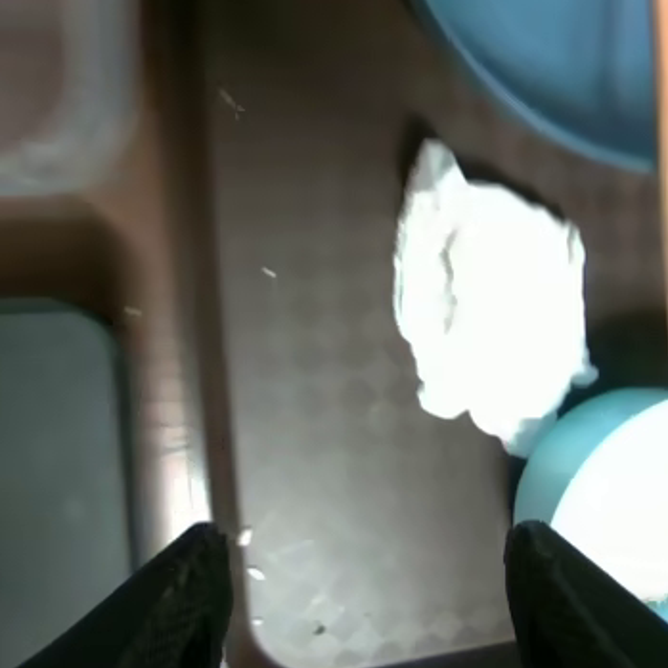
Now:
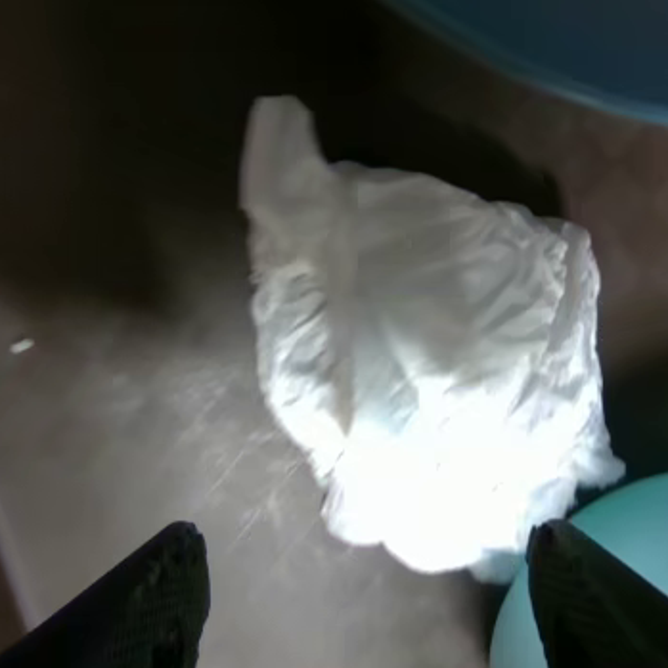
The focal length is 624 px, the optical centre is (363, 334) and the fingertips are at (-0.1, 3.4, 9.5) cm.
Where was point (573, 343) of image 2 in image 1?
[571, 286]
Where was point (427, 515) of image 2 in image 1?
[493, 390]
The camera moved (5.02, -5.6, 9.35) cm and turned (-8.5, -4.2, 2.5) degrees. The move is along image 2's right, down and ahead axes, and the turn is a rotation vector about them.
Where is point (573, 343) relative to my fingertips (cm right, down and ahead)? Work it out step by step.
Same point in image 1: (571, 286)
Lens distortion: small
Without the rotation = (571, 286) rotated by (8.5, 4.2, -2.5) degrees = (625, 178)
Shift in y = 178 - 343 = -165 px
Pixels from centre = 178 - 334 = -156 px
Depth = (focal length · move down - pixels from centre · move ahead) / shift = (624 · (-5.6) - (-156) · 9.35) / (-165) = (-3494.4 - (-1458.6)) / (-165) = -2035.8 / (-165) = 12.3 cm
Right of the camera = (x - centre x) · depth / focal length = (573 - 363) · 12.3 / 624 = 4.1 cm
Down from the camera = (y - centre y) · depth / focal length = (343 - 334) · 12.3 / 624 = 0.2 cm
From the fingertips = (right, down, depth) - fingertips = (4.1, 0.2, 12.3) - (-0.1, 3.4, 9.5) = (4.2, -3.2, 2.8) cm
If I closed now, would that point be between the fingertips? no
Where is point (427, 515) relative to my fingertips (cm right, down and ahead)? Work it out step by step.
Same point in image 1: (493, 390)
Lens distortion: small
Without the rotation = (493, 390) rotated by (8.5, 4.2, -2.5) degrees = (542, 291)
Shift in y = 291 - 515 = -224 px
Pixels from centre = 291 - 334 = -43 px
Depth = (focal length · move down - pixels from centre · move ahead) / shift = (624 · (-5.6) - (-43) · 9.35) / (-224) = (-3494.4 - (-402.05)) / (-224) = -3092.35 / (-224) = 13.8 cm
Right of the camera = (x - centre x) · depth / focal length = (427 - 363) · 13.8 / 624 = 1.4 cm
Down from the camera = (y - centre y) · depth / focal length = (515 - 334) · 13.8 / 624 = 4.0 cm
From the fingertips = (right, down, depth) - fingertips = (1.4, 4.0, 13.8) - (-0.1, 3.4, 9.5) = (1.5, 0.6, 4.3) cm
If I closed now, would that point be between the fingertips? no
